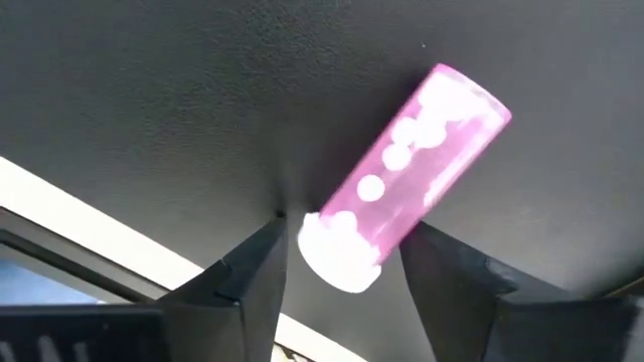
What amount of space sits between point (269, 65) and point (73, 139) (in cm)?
5.5

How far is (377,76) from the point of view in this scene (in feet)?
0.280

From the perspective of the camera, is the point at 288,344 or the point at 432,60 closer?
the point at 432,60

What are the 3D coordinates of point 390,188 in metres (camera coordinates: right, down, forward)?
(0.017, 0.002, 0.080)

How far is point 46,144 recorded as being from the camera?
0.085m

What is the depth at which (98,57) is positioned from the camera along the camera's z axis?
76 millimetres

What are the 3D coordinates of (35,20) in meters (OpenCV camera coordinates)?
(-0.062, -0.035, 0.071)

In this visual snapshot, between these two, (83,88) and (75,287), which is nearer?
(83,88)

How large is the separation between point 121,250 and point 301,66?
82 millimetres

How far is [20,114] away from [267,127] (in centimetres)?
6.0

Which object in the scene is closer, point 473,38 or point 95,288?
point 473,38

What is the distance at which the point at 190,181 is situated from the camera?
0.313 ft

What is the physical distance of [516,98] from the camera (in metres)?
0.093

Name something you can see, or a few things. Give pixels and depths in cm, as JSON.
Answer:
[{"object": "pink bottle", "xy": [404, 176], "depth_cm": 7.8}]

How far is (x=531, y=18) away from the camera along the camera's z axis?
8.2 cm

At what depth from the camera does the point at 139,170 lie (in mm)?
92

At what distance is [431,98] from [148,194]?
82 millimetres

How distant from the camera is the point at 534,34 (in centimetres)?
8.4
